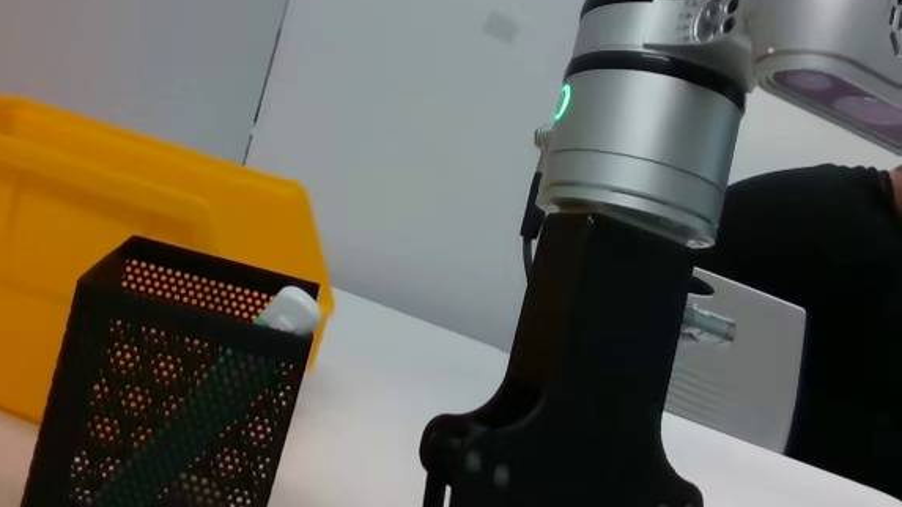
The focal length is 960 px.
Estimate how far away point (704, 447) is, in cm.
67.0
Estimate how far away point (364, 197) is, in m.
0.89
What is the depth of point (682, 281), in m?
0.31
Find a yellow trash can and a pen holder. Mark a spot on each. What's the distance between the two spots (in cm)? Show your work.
Yellow trash can: at (35, 202), depth ≈ 41.8 cm
Pen holder: at (161, 407), depth ≈ 28.1 cm
Difference in the image plane ≈ 10.2 cm
Depth difference = 41.8 - 28.1 = 13.7 cm
Distance = √(difference in the image plane² + depth difference²) = √(10.2² + 13.7²) = 17.1 cm
